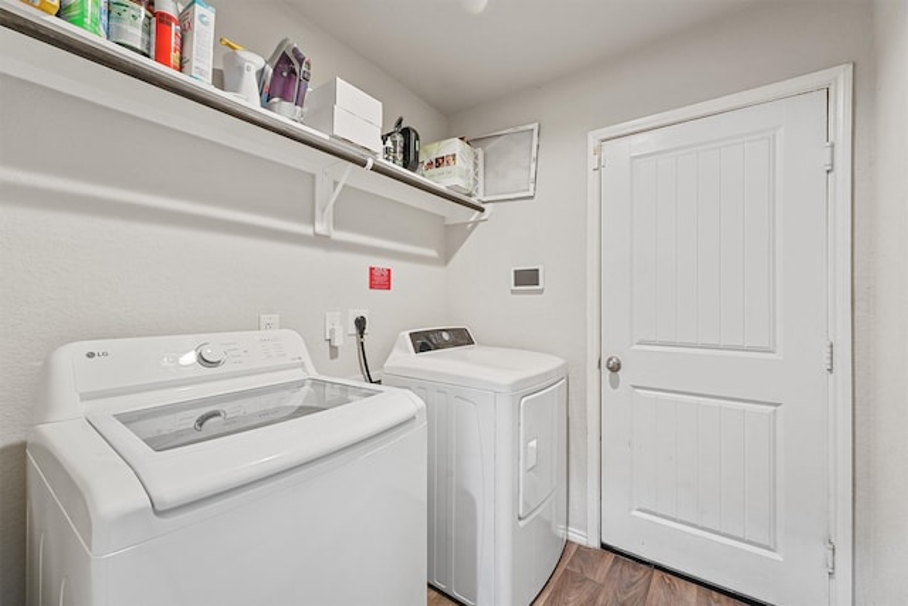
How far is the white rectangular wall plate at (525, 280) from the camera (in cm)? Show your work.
Edges: (511, 279), (543, 279)
True size: about 17.9 cm
Size in pixels = 543 - 511 = 32 px
Focal length: about 390 px
Distance from the camera = focal length * true size / size in pixels = 390 * 17.9 / 32 = 218.2 cm
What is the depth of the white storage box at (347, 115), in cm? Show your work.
Edges: (306, 95), (382, 128)
True size: about 31.1 cm
Size in pixels = sqrt((382 - 306)^2 + (128 - 95)^2) = 83 px
Distance from the camera = focal length * true size / size in pixels = 390 * 31.1 / 83 = 146.1 cm
